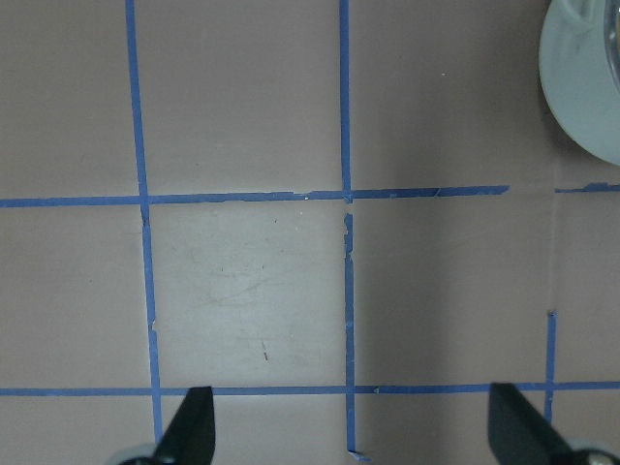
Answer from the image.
estimated 3D distance, pixel (516, 78) to pixel (93, 171) = 49.2 cm
depth of pixel (53, 27) = 50.3 cm
pixel (389, 395) z distance from camera = 54.9 cm
pixel (578, 123) range from camera = 46.4 cm
pixel (378, 418) range from camera = 55.3 cm
